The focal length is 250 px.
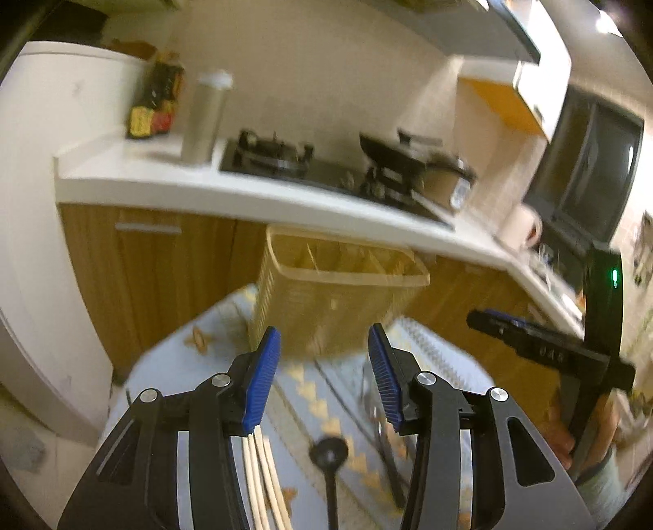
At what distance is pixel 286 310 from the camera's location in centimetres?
23.4

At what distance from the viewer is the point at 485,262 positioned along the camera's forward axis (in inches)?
31.01

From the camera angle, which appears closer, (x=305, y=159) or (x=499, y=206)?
(x=305, y=159)

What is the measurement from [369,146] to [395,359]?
79.5 centimetres

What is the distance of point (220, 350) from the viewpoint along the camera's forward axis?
10.74 inches

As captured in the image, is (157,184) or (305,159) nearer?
(157,184)

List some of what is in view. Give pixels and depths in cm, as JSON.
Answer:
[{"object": "black plastic spoon", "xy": [328, 456], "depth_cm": 21.0}, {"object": "beige slatted plastic utensil basket", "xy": [326, 294], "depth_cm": 23.0}, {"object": "blue patterned cloth", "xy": [171, 367], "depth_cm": 22.8}]

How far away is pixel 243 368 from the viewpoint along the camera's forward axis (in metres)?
0.09

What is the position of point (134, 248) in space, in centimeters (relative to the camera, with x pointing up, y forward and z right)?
(4.2, 38.4, -37.6)

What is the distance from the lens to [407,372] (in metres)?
0.08

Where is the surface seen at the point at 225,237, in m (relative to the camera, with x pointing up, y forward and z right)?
(0.062, 0.444, -0.191)

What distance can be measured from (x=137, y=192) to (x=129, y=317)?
1.115 ft

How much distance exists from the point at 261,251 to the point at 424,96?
3.429ft

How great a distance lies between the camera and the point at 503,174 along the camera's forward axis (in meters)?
1.15

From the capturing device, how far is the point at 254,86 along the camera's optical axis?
0.70 meters

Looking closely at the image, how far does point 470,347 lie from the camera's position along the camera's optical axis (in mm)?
1019

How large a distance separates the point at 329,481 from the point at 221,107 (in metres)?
0.59

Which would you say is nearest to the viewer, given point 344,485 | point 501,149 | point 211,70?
point 344,485
